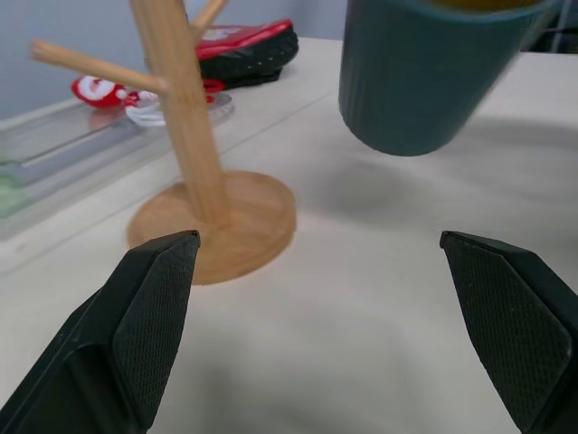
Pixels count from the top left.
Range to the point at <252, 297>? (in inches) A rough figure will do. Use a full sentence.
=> The point at <252, 297> lies at roughly 9 inches from the camera.
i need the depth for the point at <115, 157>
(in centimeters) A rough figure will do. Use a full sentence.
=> Seen from the camera, the point at <115, 157> lies at a depth of 39 centimeters.
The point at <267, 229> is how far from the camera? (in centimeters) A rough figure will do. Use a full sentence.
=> The distance between the lens and the point at <267, 229> is 26 centimeters.
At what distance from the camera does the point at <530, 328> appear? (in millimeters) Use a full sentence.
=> In this image, the depth of the point at <530, 328> is roughly 66 millimeters.
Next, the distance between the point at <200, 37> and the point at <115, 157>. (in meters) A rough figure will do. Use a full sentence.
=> The segment joining the point at <200, 37> and the point at <115, 157> has a length of 0.22 meters.
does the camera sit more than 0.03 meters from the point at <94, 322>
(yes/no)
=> yes
